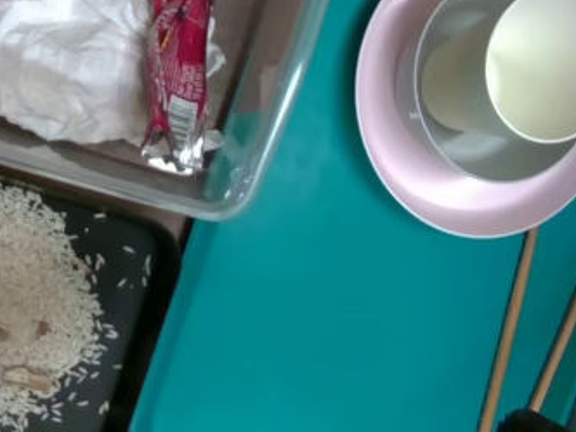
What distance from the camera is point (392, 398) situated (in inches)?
15.70

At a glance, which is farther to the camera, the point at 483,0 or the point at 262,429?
the point at 262,429

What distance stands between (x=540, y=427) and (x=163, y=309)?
0.904 feet

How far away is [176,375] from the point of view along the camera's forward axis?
1.158 ft

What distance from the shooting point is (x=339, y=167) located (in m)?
0.37

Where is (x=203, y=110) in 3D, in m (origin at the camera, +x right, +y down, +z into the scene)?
(-0.048, -0.059, 0.313)

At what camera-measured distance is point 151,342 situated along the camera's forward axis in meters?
0.34

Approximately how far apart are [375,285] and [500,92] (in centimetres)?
15.1

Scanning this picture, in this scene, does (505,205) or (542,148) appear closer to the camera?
(542,148)

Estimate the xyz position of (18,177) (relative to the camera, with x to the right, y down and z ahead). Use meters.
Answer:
(-0.156, -0.022, 0.312)

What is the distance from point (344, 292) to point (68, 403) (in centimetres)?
19.0

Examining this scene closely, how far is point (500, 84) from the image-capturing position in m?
0.29

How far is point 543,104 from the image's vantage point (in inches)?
11.73

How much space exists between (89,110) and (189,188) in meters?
0.07

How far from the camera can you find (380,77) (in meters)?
0.36

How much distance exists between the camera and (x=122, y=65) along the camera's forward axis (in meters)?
0.29

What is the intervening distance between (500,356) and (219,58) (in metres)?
0.28

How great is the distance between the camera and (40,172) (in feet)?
0.75

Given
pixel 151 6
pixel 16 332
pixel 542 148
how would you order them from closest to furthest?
pixel 151 6 < pixel 16 332 < pixel 542 148

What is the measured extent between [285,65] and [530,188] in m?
0.22

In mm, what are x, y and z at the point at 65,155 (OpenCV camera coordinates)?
(-120, -33, 293)

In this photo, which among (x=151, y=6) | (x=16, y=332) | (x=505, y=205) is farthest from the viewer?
(x=505, y=205)

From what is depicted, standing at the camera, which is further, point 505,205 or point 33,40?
point 505,205
